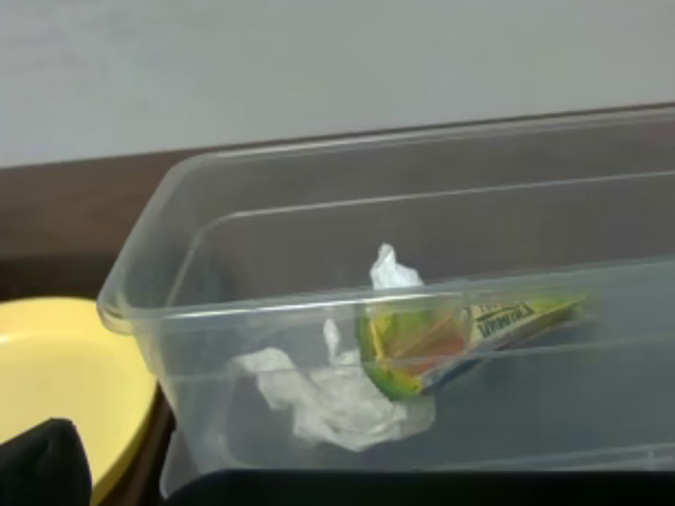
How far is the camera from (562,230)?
37.0 centimetres

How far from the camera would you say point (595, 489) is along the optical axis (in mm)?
242

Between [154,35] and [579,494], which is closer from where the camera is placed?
[579,494]

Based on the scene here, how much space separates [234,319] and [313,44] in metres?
0.385

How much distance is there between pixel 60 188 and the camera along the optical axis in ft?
2.025

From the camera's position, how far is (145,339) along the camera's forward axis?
0.266 metres

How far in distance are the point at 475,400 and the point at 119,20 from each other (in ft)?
1.504

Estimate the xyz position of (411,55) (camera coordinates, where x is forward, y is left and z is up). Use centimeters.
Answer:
(58.3, -6.4, 16.5)

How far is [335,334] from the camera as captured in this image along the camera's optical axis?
260 millimetres

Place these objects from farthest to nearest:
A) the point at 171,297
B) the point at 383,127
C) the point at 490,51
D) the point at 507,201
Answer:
the point at 383,127
the point at 490,51
the point at 507,201
the point at 171,297

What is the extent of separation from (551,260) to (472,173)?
0.238ft

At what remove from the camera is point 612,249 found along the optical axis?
0.376m

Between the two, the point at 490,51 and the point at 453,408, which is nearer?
the point at 453,408

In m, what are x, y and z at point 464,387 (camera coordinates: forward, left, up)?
(0.275, -0.050, -0.052)

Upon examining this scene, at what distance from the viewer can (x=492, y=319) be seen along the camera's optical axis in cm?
25.6

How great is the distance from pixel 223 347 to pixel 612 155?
0.214 m

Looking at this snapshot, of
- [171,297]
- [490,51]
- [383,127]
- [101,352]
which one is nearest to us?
[171,297]

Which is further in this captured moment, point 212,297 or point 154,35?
point 154,35

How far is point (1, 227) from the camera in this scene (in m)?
0.569

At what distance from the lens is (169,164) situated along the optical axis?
624mm

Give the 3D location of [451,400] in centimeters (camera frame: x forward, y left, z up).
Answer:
(27.8, -4.6, -5.8)

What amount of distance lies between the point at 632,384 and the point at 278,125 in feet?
1.403
